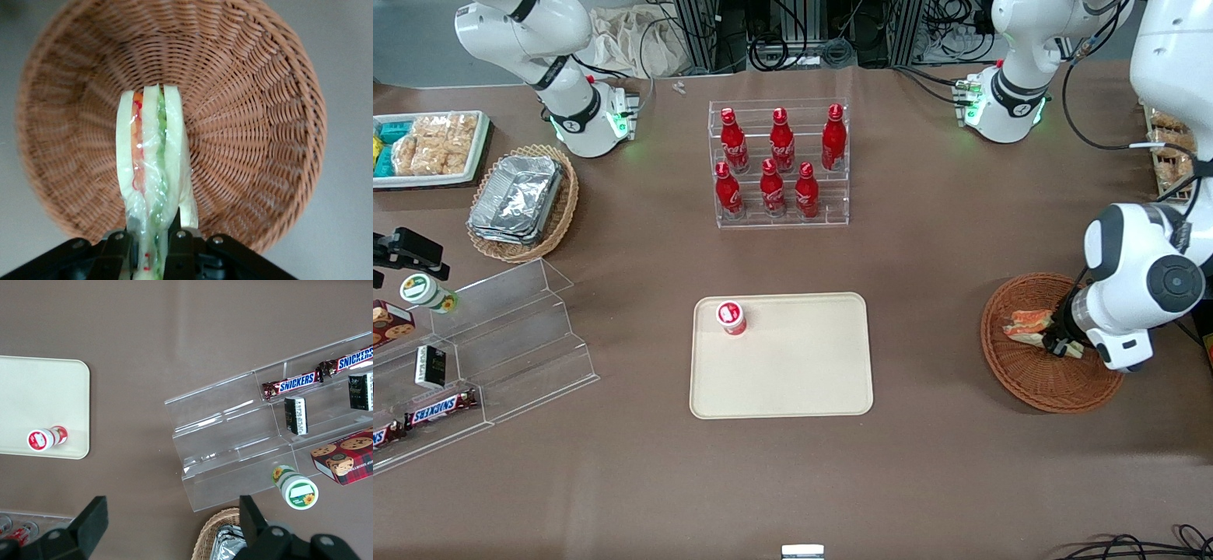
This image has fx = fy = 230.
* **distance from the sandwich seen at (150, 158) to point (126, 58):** 14.9cm
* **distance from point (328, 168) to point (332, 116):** 6.0cm
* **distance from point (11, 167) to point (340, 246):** 43.2cm
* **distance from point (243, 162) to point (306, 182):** 6.7cm
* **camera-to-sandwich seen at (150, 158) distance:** 13.5cm
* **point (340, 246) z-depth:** 27.7cm
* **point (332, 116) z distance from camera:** 24.6cm
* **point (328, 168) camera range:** 25.8cm
